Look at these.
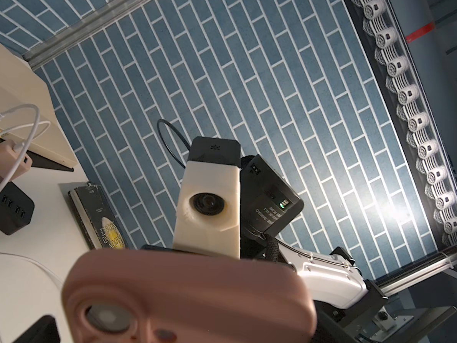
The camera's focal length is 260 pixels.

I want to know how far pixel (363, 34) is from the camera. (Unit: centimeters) 80.1
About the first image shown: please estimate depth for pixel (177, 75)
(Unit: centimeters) 71.7
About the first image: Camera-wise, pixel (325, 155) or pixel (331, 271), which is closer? pixel (331, 271)
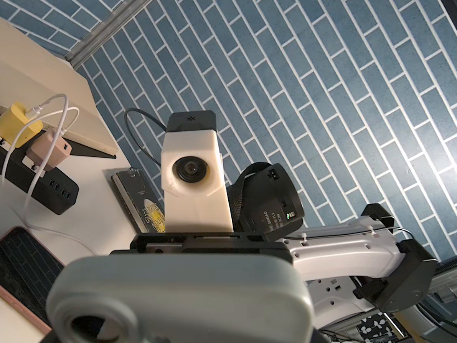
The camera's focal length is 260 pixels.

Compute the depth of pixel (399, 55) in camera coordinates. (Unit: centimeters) 72.3
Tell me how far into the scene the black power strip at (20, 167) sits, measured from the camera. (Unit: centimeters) 30.6
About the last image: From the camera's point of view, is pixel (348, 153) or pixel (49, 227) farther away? pixel (348, 153)
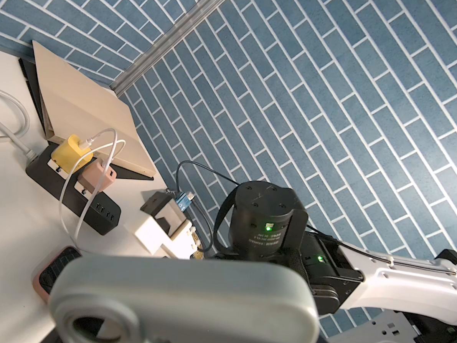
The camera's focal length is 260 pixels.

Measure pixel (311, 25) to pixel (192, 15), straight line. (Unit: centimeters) 32.4
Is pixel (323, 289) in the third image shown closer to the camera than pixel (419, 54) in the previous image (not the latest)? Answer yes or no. Yes
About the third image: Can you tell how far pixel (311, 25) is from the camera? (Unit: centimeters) 72.4
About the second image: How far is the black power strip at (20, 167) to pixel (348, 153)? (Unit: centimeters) 74.3
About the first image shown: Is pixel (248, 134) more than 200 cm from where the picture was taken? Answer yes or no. No
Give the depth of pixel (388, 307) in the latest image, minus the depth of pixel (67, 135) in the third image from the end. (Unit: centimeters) -33.0
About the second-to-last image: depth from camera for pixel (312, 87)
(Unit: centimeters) 73.2
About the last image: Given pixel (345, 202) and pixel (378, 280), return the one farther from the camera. pixel (345, 202)
